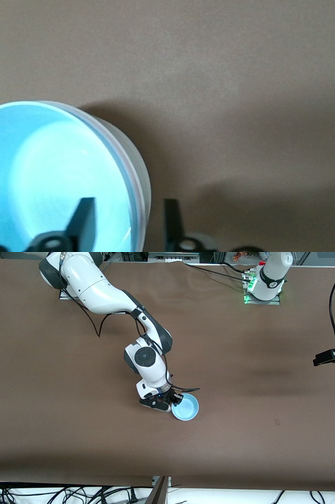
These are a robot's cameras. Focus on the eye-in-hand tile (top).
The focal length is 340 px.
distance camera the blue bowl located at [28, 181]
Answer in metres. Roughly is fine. about 0.23 metres
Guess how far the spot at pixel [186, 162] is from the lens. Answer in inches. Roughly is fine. about 9 inches
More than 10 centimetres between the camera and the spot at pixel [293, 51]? yes
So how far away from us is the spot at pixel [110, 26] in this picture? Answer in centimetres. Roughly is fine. about 23 centimetres
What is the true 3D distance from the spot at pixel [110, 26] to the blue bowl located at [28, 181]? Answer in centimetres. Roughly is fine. about 12 centimetres
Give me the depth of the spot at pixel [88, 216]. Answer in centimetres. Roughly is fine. about 15 centimetres
